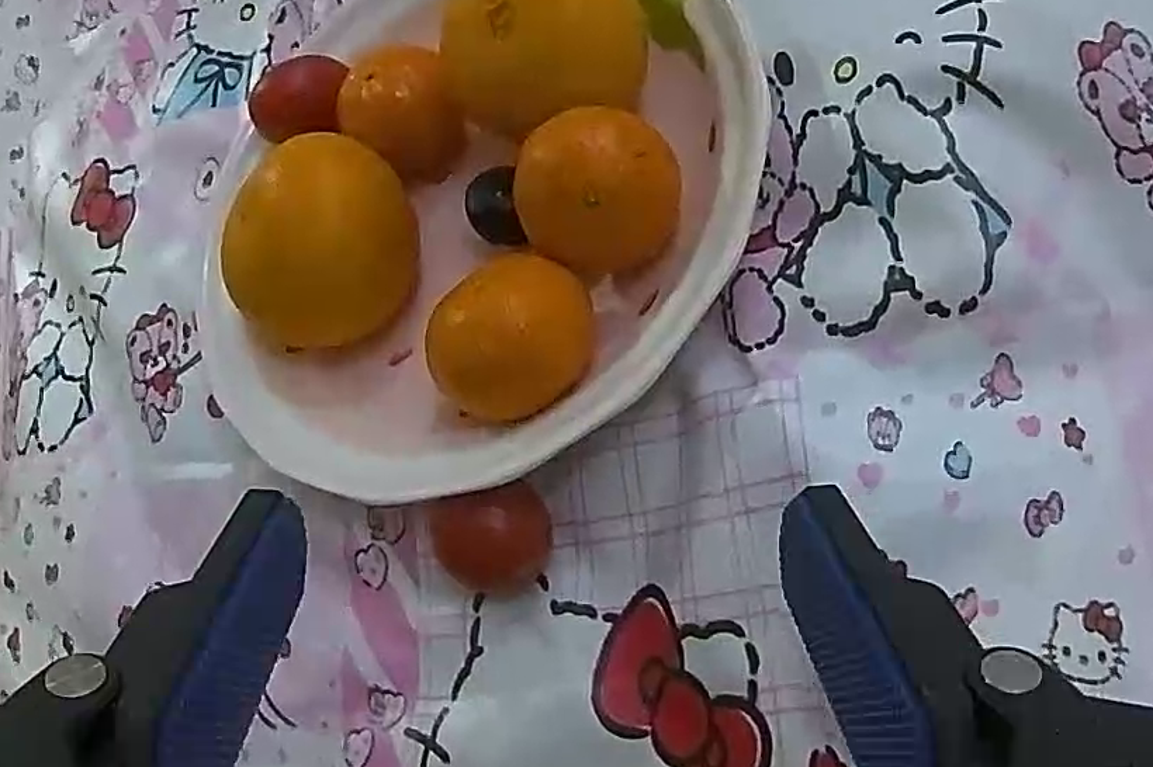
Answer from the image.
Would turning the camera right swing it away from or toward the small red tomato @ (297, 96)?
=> away from
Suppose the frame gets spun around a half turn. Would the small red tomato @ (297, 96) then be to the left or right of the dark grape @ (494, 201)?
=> right
